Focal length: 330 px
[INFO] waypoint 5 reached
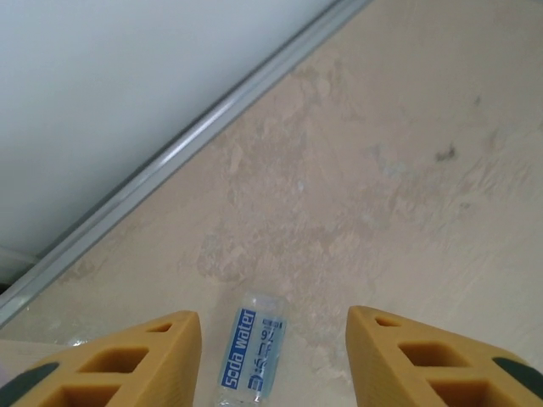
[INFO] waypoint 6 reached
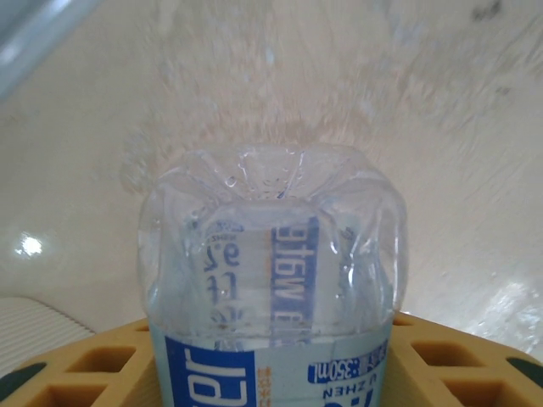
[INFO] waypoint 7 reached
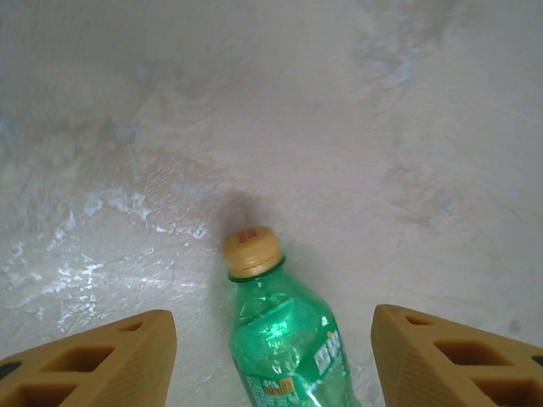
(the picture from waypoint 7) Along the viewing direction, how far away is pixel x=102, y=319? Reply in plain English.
Roughly 17.3 cm.
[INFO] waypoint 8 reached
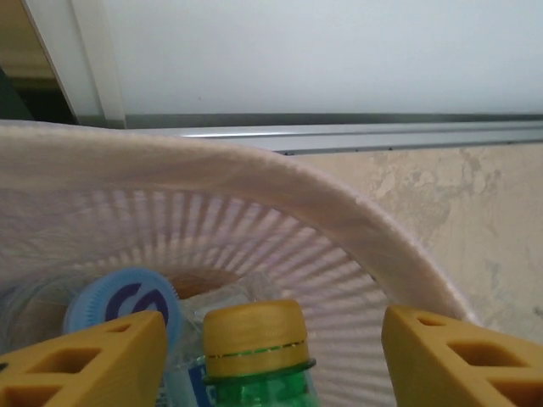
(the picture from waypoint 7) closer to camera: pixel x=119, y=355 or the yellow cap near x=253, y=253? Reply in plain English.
Pixel x=119, y=355 is closer to the camera.
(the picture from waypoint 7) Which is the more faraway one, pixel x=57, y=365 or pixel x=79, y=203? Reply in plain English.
It would be pixel x=79, y=203.
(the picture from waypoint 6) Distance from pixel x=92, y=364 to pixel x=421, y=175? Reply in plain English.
Around 28.1 cm, point to point.
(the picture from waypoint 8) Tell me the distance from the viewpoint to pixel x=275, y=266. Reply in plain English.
Estimated at 16.1 cm.
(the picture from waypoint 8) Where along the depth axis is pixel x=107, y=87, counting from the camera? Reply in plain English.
I'd estimate 40.7 cm.
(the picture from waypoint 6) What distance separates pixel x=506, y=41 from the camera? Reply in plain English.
28.9 cm.
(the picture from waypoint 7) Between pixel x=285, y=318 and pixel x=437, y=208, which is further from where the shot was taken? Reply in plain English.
Pixel x=437, y=208 is further.
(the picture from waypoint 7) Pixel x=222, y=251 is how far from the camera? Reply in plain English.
Approximately 17.2 cm.
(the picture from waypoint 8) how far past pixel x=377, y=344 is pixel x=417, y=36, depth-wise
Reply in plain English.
Pixel x=417, y=36 sits 29.1 cm further back.
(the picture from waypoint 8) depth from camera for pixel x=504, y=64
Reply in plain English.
The depth is 50.9 cm.
